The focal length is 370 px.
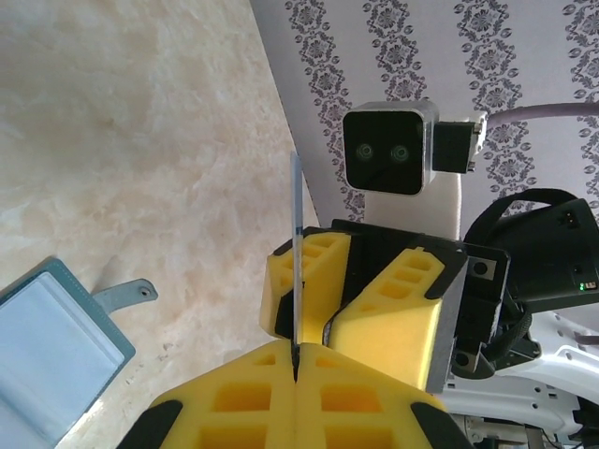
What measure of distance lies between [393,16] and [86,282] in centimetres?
60.4

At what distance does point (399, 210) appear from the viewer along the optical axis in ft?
0.644

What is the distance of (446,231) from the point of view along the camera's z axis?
0.620 ft

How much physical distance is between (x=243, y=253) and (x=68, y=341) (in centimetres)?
24.7

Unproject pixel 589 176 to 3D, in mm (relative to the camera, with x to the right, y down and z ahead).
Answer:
(461, -80, 567)

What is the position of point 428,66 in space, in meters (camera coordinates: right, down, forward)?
(0.225, -0.269, 0.611)

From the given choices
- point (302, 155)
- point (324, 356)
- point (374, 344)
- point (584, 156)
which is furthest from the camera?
point (302, 155)

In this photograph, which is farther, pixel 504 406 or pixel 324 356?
pixel 504 406

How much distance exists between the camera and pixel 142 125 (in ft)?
1.227

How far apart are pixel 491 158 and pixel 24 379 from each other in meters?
0.670

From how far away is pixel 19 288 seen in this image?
0.815ft

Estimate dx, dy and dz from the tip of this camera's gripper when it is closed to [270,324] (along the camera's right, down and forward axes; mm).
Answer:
(-9, 1, 41)

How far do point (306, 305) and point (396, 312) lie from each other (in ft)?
0.127

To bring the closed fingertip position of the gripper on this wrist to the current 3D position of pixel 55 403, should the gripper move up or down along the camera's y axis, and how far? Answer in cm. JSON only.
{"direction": "down", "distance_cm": 8.8}

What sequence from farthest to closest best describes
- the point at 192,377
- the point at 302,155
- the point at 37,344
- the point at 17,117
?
1. the point at 302,155
2. the point at 192,377
3. the point at 17,117
4. the point at 37,344

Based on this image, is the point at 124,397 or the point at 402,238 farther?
the point at 124,397

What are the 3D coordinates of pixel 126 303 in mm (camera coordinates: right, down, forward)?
(-136, 62, 300)

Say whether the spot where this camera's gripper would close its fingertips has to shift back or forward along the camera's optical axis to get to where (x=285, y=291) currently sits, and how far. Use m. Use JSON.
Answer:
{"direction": "forward", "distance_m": 0.042}

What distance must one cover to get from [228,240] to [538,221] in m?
0.336

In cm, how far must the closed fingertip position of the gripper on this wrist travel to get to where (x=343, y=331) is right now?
2.9

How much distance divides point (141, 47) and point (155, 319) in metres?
0.286

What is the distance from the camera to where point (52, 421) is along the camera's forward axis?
249mm

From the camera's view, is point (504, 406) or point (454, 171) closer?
point (454, 171)

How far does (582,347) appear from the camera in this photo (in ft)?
1.022

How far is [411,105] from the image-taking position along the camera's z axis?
6.76 inches

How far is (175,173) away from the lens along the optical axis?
405 millimetres

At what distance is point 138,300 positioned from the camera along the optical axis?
0.298 m
